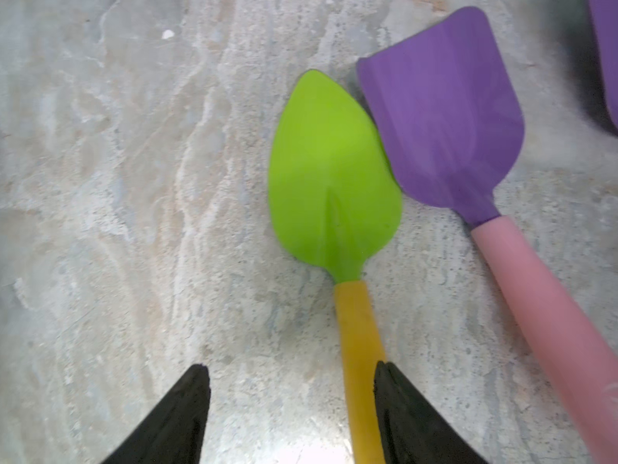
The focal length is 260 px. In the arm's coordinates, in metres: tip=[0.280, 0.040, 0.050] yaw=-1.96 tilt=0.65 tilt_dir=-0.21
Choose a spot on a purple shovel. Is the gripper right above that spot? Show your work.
Purple shovel: pixel (435, 84)
Where the gripper would land: (296, 347)
Gap right in the picture ≈ 0.073 m
Gap up in the picture ≈ 0.127 m
Picture right, in the arm's axes = (cos(yaw), sin(yaw)) = (cos(-1.96), sin(-1.96)) = (-0.379, -0.925)
Picture up, in the arm's axes = (-sin(yaw), cos(yaw)) = (0.925, -0.379)
Move = gap right × picture right + gap up × picture up = 0.073 × (-0.379, -0.925) + 0.127 × (0.925, -0.379) = (0.090, -0.116) m
Target = tip + move = (0.280, 0.040) + (0.090, -0.116) = (0.370, -0.076) m
Distance to move = √(0.090² + (-0.116)²) = 0.147 m
Lined up (within 0.02 m)? 0.147 ≥ 0.02, so no
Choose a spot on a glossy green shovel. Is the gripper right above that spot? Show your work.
Glossy green shovel: pixel (335, 192)
Where the gripper would land: (296, 347)
Gap right in the picture ≈ 0.021 m
Gap up in the picture ≈ 0.077 m
Picture right, in the arm's axes = (cos(yaw), sin(yaw)) = (cos(-1.96), sin(-1.96)) = (-0.379, -0.925)
Picture up, in the arm's axes = (-sin(yaw), cos(yaw)) = (0.925, -0.379)
Move = gap right × picture right + gap up × picture up = 0.021 × (-0.379, -0.925) + 0.077 × (0.925, -0.379) = (0.063, -0.049) m
Target = tip + move = (0.280, 0.040) + (0.063, -0.049) = (0.343, -0.009) m
Distance to move = √(0.063² + (-0.049)²) = 0.080 m
Lined up (within 0.02 m)? 0.080 ≥ 0.02, so no
